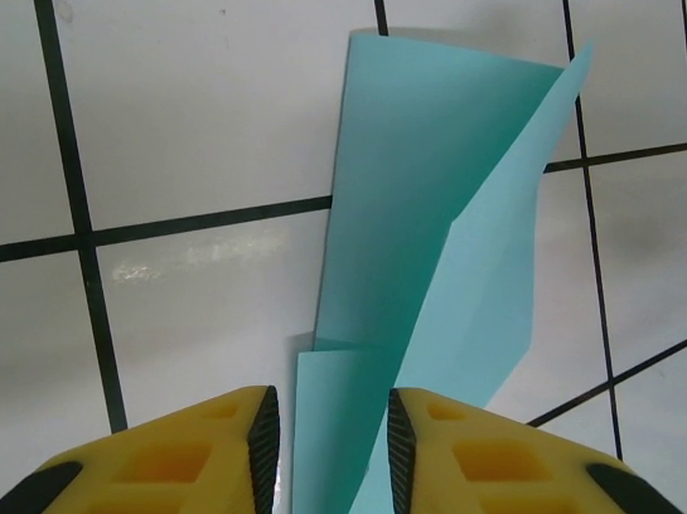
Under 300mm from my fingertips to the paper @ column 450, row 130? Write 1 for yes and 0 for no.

1

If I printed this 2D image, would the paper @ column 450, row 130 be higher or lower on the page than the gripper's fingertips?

higher

